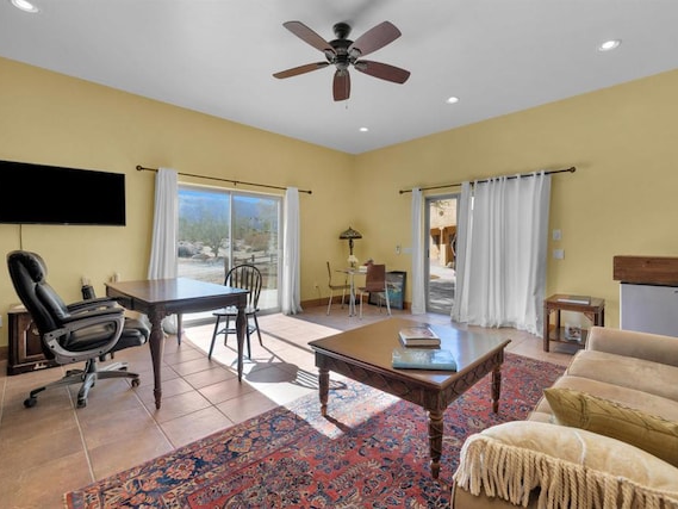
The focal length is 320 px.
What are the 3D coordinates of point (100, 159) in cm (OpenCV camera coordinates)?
(-269, -108, 384)

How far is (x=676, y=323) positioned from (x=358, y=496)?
10.9 feet

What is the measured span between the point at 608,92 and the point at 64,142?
19.6 feet

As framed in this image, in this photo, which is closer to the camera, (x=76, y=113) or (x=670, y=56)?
(x=670, y=56)

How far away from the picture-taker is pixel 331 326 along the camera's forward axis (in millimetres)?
4589

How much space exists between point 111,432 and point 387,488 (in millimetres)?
1735

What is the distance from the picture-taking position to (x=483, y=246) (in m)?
4.50

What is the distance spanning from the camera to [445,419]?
7.04 feet

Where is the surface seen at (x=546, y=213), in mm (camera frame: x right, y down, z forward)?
(2596, -504, 3920)

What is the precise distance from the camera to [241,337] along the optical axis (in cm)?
277

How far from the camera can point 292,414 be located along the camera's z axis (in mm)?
2255

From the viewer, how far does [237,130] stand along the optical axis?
4.91 metres

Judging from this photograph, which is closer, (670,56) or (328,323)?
(670,56)

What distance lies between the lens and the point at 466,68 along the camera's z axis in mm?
3219

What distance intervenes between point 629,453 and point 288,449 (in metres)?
1.61

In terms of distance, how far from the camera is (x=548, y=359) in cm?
317

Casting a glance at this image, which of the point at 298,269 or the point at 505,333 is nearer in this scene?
the point at 505,333

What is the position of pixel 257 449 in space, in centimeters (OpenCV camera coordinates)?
(-46, 111, 188)

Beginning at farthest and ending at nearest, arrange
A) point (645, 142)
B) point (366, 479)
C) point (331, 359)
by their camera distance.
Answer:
point (645, 142) > point (331, 359) > point (366, 479)

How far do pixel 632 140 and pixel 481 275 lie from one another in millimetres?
2246

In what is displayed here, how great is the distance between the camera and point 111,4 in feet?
8.21

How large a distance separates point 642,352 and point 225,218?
4823 millimetres

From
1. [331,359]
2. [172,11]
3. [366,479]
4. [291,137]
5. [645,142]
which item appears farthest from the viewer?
[291,137]
